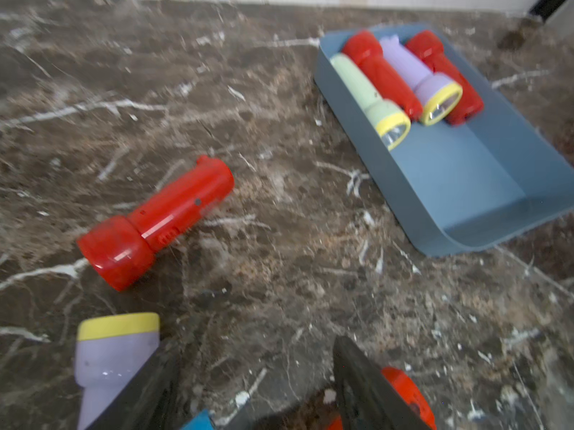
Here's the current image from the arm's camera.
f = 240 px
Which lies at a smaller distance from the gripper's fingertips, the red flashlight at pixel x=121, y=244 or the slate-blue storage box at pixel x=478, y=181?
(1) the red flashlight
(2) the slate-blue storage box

(1)

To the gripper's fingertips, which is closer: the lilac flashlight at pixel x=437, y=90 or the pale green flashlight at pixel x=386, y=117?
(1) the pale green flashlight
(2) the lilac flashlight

(1)

